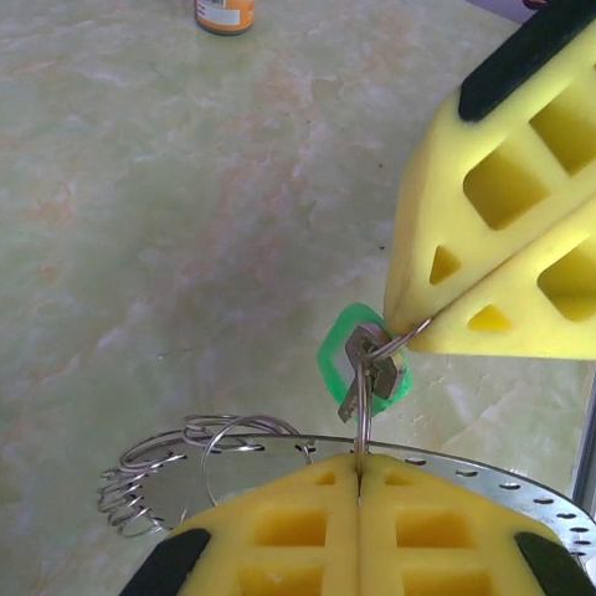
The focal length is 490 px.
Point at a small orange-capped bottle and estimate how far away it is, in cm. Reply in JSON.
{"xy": [222, 18], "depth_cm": 43.3}
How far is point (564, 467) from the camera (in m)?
0.269
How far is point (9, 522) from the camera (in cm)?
20.7
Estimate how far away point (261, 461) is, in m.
0.117
